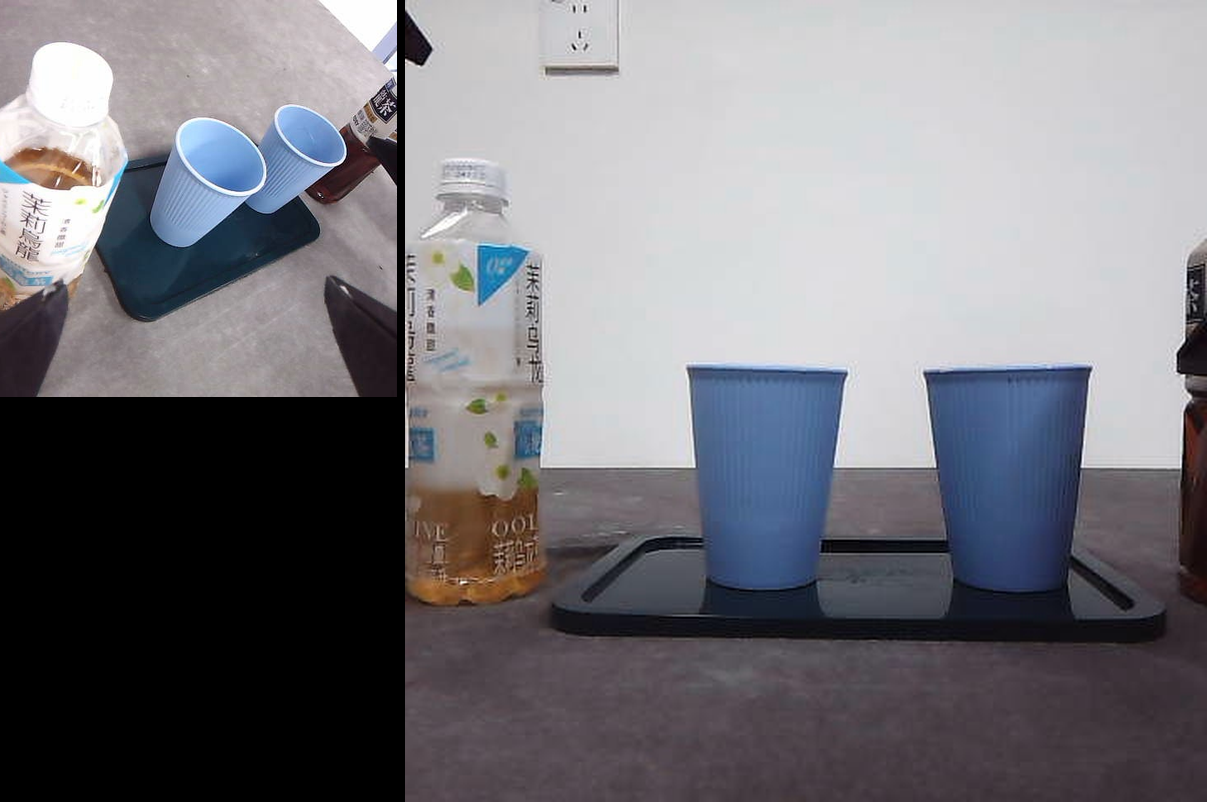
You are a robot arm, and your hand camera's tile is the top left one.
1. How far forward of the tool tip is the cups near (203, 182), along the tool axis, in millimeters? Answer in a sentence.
The fingertips would draw level with the cups near (203, 182) after a forward move of 165 mm.
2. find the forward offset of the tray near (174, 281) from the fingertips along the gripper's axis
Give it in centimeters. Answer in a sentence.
The forward distance from the fingertips along the approach axis to the tray near (174, 281) is 19.3 cm.
